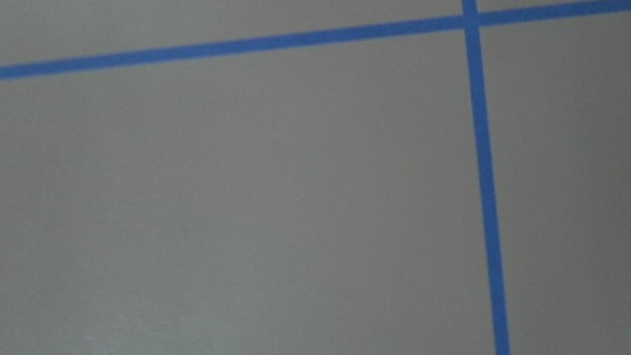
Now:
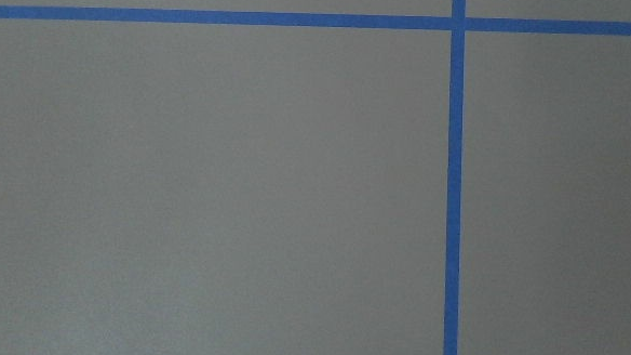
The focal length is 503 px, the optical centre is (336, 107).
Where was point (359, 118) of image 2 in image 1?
[379, 136]
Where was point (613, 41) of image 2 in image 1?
out of view
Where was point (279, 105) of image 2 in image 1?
[292, 134]
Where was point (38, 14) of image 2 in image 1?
[24, 73]
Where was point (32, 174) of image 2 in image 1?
[45, 242]
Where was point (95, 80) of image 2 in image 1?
[95, 134]
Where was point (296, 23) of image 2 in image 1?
[298, 44]
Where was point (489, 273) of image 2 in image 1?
[539, 281]
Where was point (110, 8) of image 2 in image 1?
[99, 55]
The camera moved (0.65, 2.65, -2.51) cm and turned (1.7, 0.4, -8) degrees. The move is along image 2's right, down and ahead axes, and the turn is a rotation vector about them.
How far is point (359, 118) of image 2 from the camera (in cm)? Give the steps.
Same point in image 1: (379, 136)
Lens distortion: small
Corrected for the turn = (379, 136) rotated by (-1.7, -0.4, 8) degrees = (370, 156)
Shift in y = 156 - 118 = 38 px
Pixels from centre = 156 - 107 = 49 px
Depth = (focal length × move down - pixels from centre × move ahead) / shift = (503 × 2.65 - 49 × (-2.51)) / 38 = (1332.95 - (-122.99)) / 38 = 1455.94 / 38 = 38.3 cm
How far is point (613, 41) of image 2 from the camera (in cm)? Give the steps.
Same point in image 1: out of view, so can't triangulate
Depth by eye ≈ 37.2 cm
